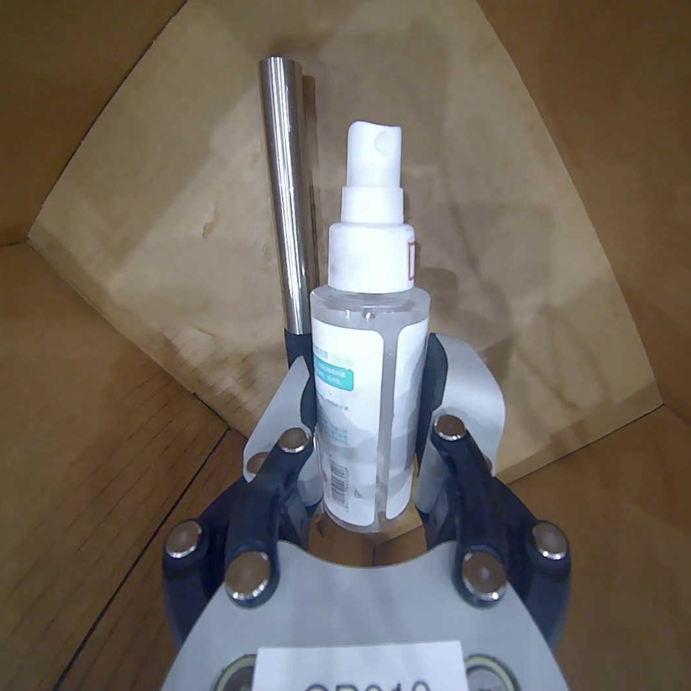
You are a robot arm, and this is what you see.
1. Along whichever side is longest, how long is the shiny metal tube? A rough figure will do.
Somewhere around 4 in.
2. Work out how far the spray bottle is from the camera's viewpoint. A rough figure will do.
It's roughly 3 in from the lens.
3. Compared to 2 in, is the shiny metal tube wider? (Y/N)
N
